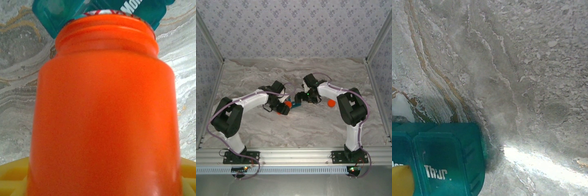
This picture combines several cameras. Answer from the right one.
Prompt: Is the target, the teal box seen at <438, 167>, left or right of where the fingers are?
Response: Left

